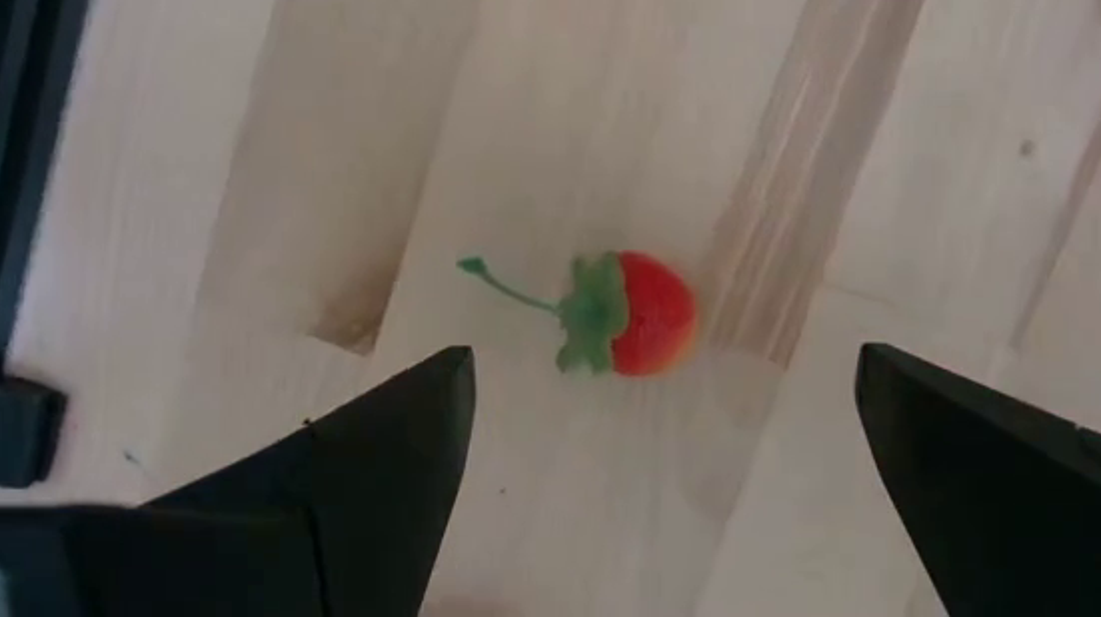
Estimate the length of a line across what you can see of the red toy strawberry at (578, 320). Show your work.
True span ≈ 2.4 cm
Endpoints: (576, 257), (580, 363)
Span in pixels = √((580 - 576)² + (363 - 257)²) = 106 px
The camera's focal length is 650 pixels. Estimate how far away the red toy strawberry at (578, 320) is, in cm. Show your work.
Distance = focal length · true span / span in pixels = 650 · 2.4 / 106 = 14.7 cm
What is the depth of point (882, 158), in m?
0.143
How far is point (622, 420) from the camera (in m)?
0.152
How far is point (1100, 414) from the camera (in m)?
0.145
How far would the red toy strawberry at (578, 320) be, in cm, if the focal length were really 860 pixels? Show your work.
Distance = focal length · true span / span in pixels = 860 · 2.4 / 106 = 19.5 cm
